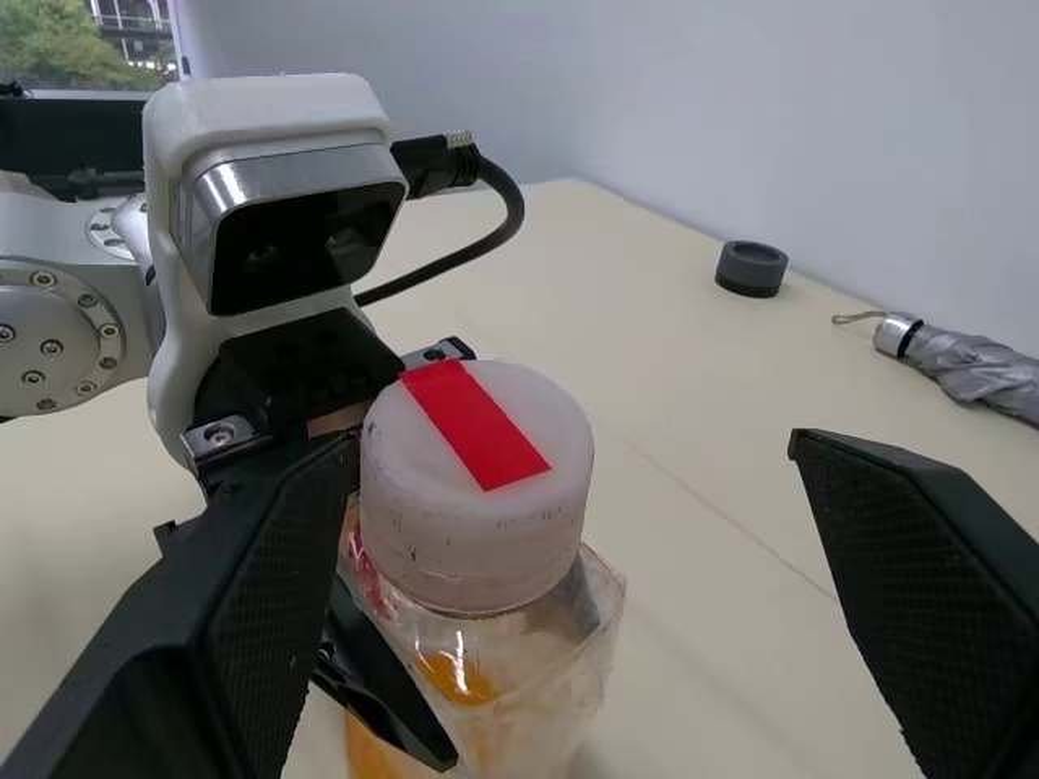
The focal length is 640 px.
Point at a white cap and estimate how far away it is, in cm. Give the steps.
Pixel: (466, 550)
Edges: (361, 478), (586, 496)
Span in the image = √((586 − 361)² + (496 − 478)²) = 226 px
Real span ≈ 3.8 cm
Distance = focal length × real span / span in the image = 640 × 3.8 / 226 = 10.8 cm
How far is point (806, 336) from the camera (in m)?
0.571
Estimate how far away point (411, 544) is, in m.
0.106
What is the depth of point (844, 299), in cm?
65.6
